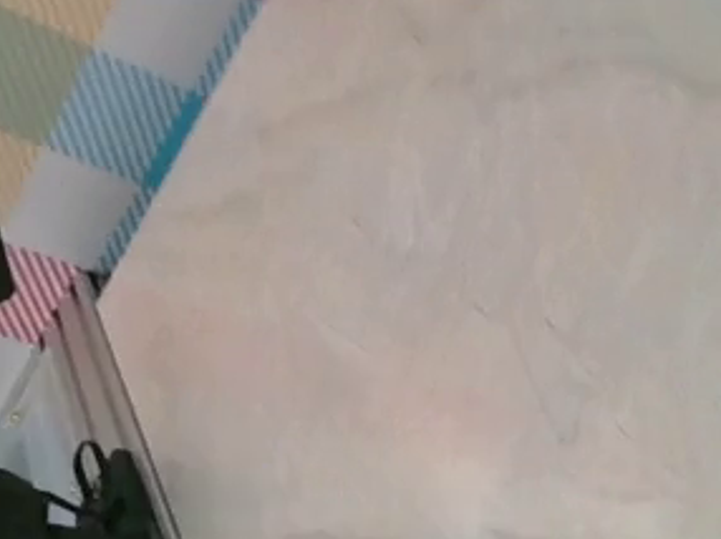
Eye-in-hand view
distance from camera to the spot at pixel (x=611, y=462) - 14.5in.
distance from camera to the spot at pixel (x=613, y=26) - 17.2in.
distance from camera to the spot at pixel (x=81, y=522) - 25.1in.
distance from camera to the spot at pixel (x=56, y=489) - 28.3in.
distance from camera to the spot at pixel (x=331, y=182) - 22.2in.
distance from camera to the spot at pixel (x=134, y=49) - 29.1in.
